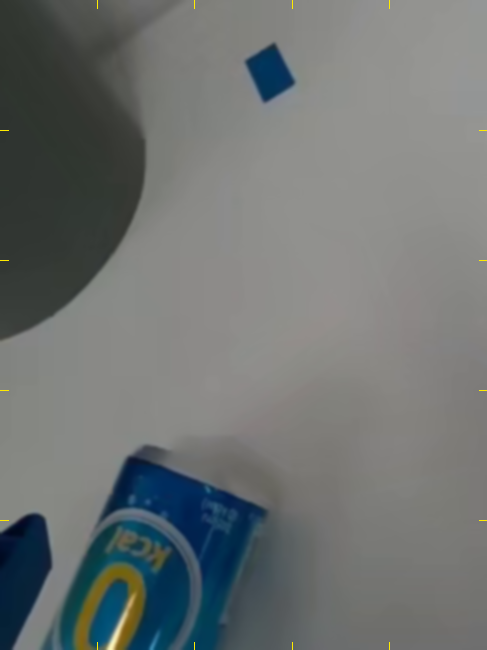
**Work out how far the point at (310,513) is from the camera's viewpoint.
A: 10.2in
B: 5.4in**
A

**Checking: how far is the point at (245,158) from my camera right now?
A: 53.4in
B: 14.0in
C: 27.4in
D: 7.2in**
B

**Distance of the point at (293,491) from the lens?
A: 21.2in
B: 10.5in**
B

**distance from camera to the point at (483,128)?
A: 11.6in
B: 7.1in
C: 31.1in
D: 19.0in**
A

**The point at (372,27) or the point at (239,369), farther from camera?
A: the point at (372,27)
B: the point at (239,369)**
A

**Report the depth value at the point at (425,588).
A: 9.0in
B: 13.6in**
A

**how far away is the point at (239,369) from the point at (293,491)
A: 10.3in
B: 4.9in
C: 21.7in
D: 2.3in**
D

